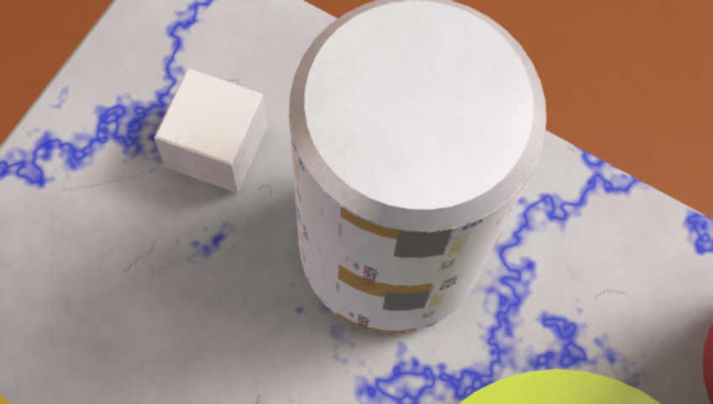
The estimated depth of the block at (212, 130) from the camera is 36.1 cm.
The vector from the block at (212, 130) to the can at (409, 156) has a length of 12.1 cm.
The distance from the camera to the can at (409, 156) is 25.9 cm.
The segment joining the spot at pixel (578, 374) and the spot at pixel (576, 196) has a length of 7.5 cm.
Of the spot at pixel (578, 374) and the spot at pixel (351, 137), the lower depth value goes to the spot at pixel (351, 137).
